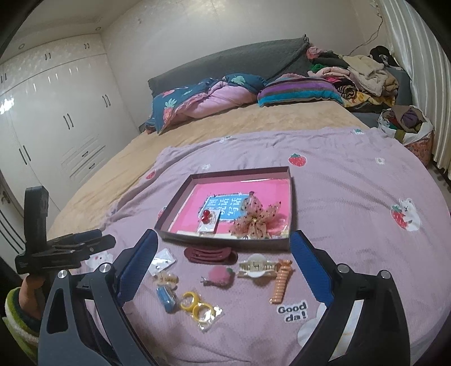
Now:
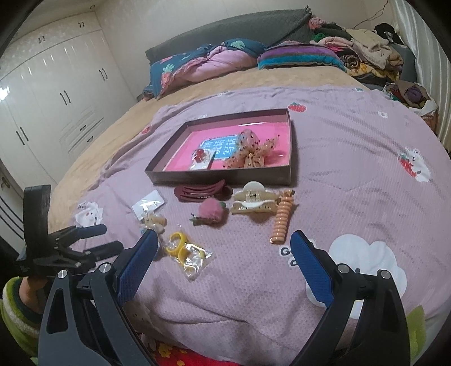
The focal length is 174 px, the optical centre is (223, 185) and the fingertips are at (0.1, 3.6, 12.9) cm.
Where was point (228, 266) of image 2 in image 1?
[234, 321]
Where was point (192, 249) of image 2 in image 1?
[204, 307]
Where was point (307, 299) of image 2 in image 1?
[298, 344]
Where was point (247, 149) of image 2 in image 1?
[251, 215]
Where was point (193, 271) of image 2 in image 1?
[206, 325]
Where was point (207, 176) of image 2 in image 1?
[213, 241]
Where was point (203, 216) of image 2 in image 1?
[213, 281]
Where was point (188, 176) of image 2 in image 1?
[196, 238]
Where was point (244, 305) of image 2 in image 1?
[248, 350]
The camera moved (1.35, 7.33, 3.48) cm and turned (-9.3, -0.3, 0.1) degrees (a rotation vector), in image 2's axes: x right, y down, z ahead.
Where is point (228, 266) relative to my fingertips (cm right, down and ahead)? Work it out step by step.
Match in image 1: (234, 321)
Lens distortion: too large to triangulate
Estimated depth ≈ 20.6 cm
Right of the camera ≈ 0.5 cm
Down from the camera ≈ 10.4 cm
From the fingertips = (right, down, depth) - fingertips = (0.5, 10.4, 20.6) - (0.1, 3.6, 12.9) = (0.4, 6.8, 7.7) cm
Would closing now pinch that exact spot? no
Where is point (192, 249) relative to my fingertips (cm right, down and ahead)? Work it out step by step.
Match in image 1: (204, 307)
Lens distortion: too large to triangulate
Estimated depth ≈ 23.7 cm
Right of the camera ≈ -4.6 cm
Down from the camera ≈ 9.4 cm
From the fingertips = (right, down, depth) - fingertips = (-4.6, 9.4, 23.7) - (0.1, 3.6, 12.9) = (-4.7, 5.8, 10.8) cm
Would closing now pinch that exact spot? no
